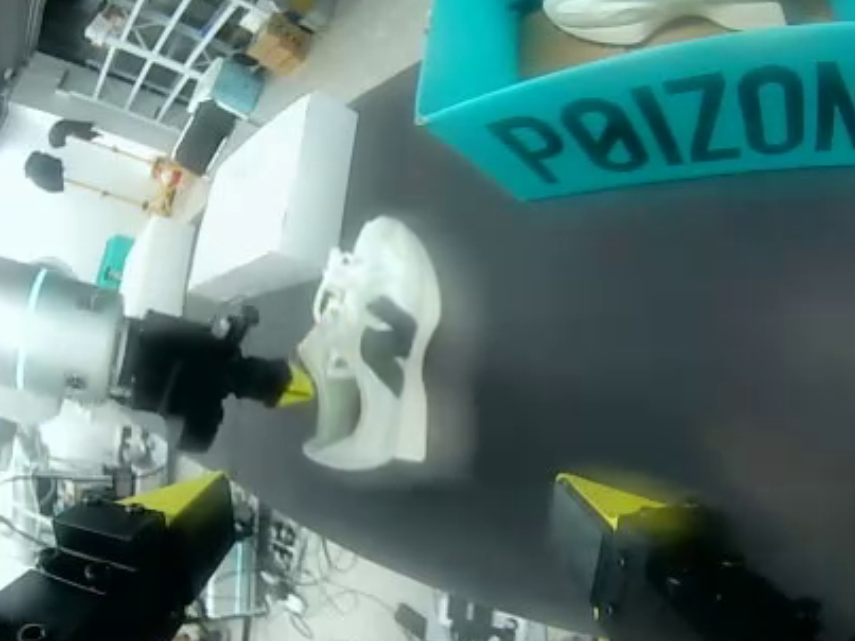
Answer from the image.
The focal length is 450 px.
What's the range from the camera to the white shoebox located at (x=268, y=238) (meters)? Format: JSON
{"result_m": 0.609}

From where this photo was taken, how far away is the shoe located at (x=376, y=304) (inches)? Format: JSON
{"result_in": 18.4}

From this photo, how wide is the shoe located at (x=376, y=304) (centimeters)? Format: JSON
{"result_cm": 12.7}

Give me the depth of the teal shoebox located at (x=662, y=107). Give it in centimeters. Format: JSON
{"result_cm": 24.2}

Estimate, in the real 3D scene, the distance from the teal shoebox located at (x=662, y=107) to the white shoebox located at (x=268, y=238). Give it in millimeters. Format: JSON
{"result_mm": 518}

